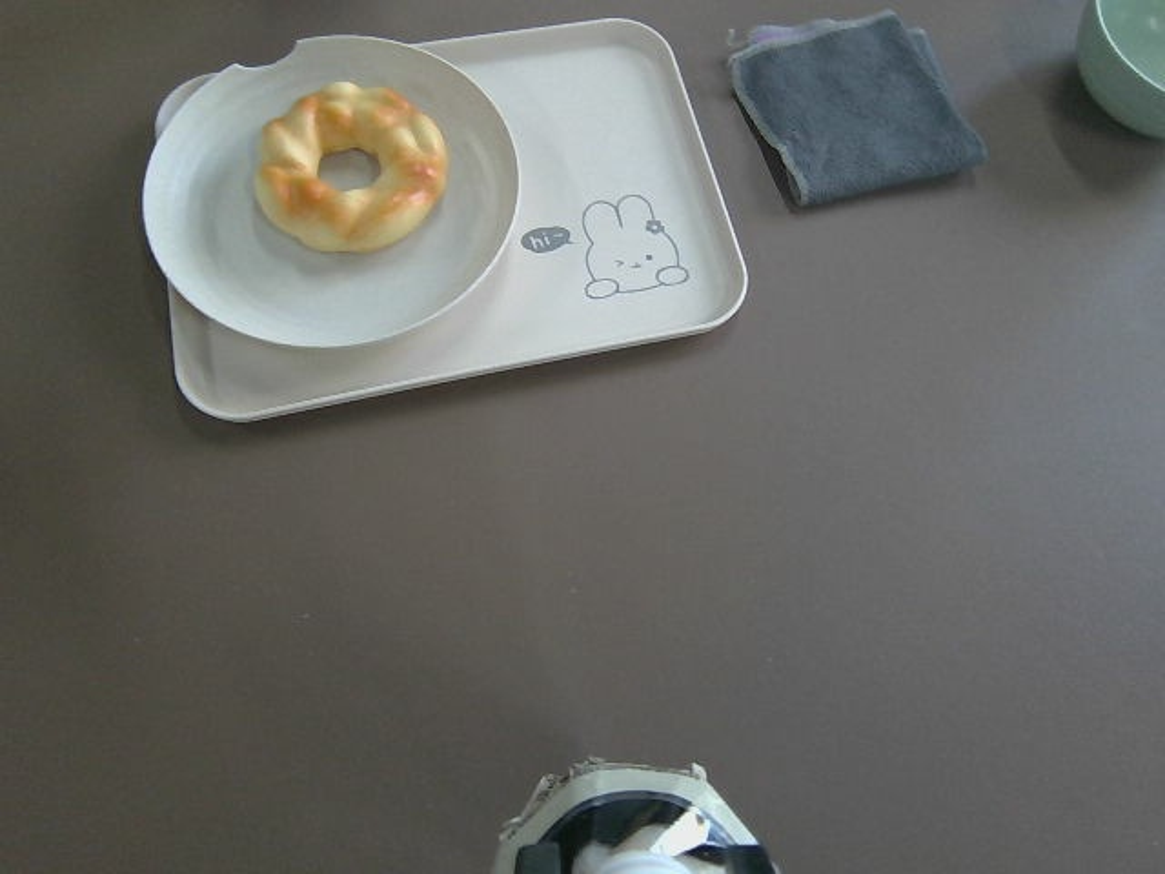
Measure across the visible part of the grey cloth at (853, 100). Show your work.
Real size ≈ 12.6 cm
Edges: (754, 123), (943, 80)
Size in pixels = √((943 - 754)² + (123 - 80)²) = 194 px
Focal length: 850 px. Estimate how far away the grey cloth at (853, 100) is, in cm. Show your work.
Distance = focal length · real size / size in pixels = 850 · 12.6 / 194 = 55.2 cm
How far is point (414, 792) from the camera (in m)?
0.380
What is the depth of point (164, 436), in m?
0.428
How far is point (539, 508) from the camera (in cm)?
42.8
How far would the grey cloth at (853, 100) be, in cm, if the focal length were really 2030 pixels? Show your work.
Distance = focal length · real size / size in pixels = 2030 · 12.6 / 194 = 131.8 cm
